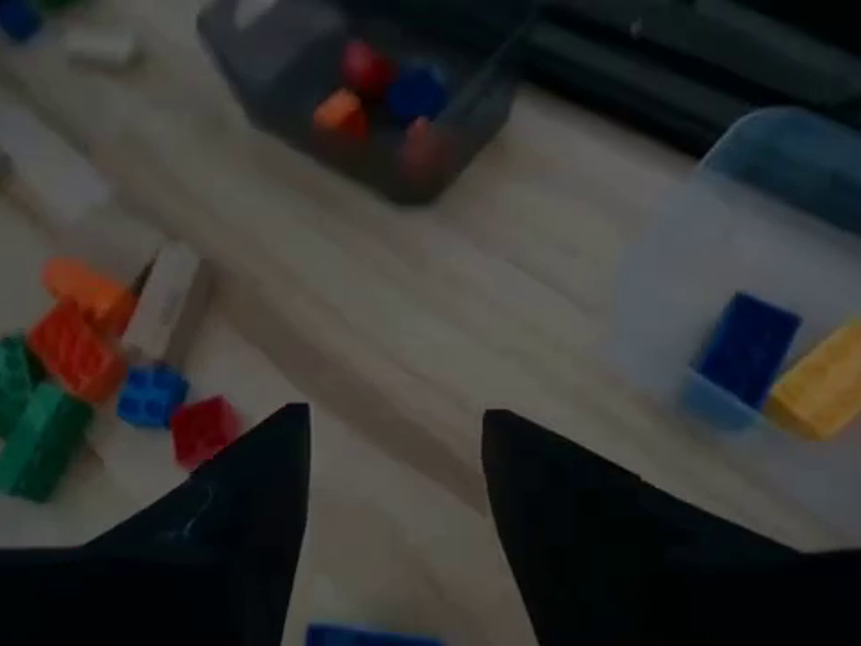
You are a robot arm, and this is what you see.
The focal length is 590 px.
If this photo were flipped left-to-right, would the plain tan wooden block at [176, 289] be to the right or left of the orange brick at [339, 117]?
right
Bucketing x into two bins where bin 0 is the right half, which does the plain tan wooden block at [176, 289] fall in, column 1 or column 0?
column 1
